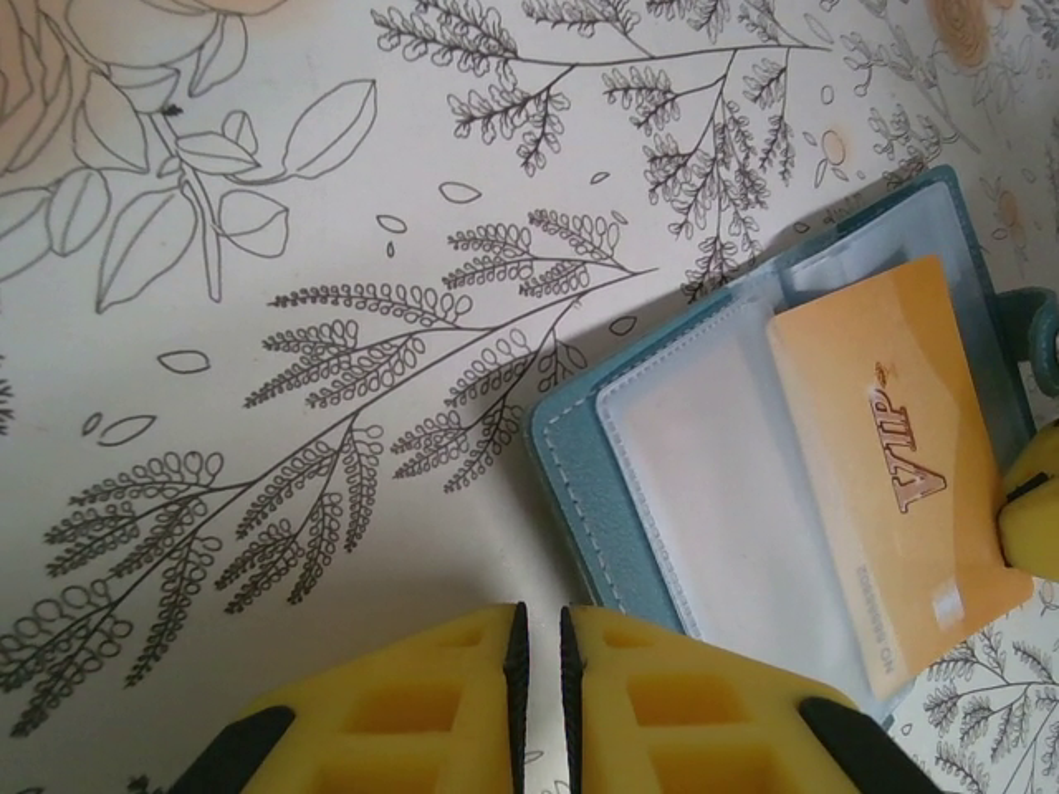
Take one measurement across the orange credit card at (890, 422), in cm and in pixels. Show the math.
True span ≈ 8.4 cm
Edge pixels: (850, 286), (956, 644)
Span in the image = √((956 − 850)² + (644 − 286)²) = 373 px
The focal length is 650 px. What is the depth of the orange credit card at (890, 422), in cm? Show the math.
Depth = focal length × true span / span in the image = 650 × 8.4 / 373 = 14.6 cm
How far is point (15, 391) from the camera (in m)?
0.070
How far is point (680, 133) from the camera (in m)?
0.130
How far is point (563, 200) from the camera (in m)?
0.113
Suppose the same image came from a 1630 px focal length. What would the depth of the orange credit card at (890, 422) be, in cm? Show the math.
Depth = focal length × true span / span in the image = 1630 × 8.4 / 373 = 36.7 cm
